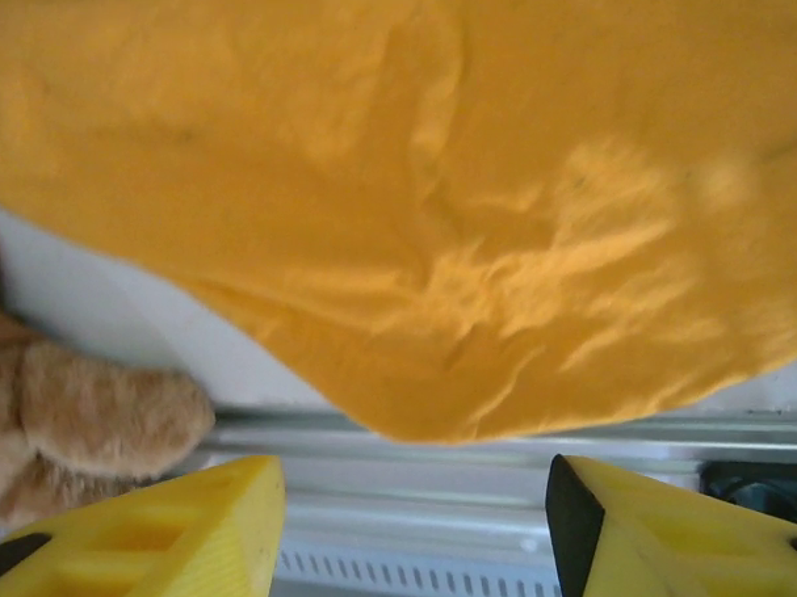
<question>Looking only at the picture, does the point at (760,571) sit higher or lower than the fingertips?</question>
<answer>Lower</answer>
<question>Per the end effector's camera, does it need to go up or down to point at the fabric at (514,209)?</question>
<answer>Up</answer>
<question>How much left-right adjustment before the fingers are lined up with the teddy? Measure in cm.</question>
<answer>Left by 18.1 centimetres</answer>
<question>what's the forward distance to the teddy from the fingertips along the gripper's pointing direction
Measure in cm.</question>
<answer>14.9 centimetres</answer>
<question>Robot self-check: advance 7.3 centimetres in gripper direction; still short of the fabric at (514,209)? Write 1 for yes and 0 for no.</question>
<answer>1</answer>
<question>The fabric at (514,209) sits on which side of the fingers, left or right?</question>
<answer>Right</answer>
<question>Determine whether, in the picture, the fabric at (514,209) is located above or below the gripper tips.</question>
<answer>Above</answer>
